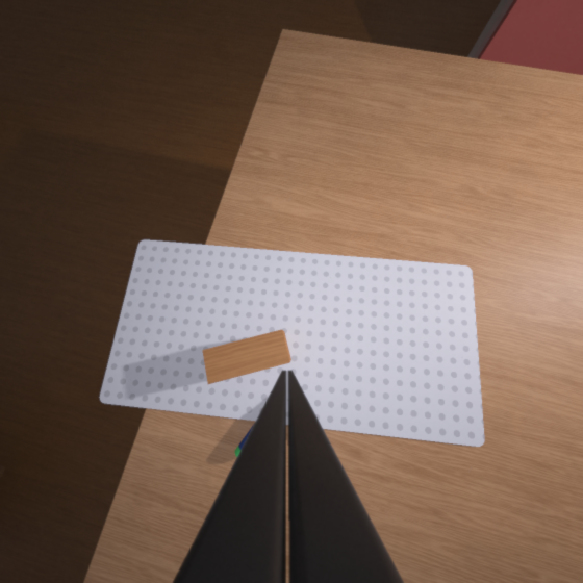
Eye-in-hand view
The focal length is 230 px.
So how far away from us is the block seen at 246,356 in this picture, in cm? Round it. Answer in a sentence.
The camera is separated from the block seen at 246,356 by 27 centimeters.
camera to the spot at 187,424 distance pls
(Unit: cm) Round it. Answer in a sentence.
The depth of the spot at 187,424 is 30 centimeters.
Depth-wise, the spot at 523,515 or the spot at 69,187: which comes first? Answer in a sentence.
For the spot at 523,515 versus the spot at 69,187, closer to the camera is the spot at 523,515.
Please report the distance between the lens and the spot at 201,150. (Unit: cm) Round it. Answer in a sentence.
In this image, the depth of the spot at 201,150 is roughly 141 centimeters.
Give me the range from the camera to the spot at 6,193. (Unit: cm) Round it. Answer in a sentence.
From the viewpoint of this photo, the spot at 6,193 is 138 centimeters away.
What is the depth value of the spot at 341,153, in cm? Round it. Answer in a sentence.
Looking through the camera, the spot at 341,153 is about 39 centimeters away.
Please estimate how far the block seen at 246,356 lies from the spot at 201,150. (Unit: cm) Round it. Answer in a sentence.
A straight line from the block seen at 246,356 to the spot at 201,150 would be 155 centimeters long.
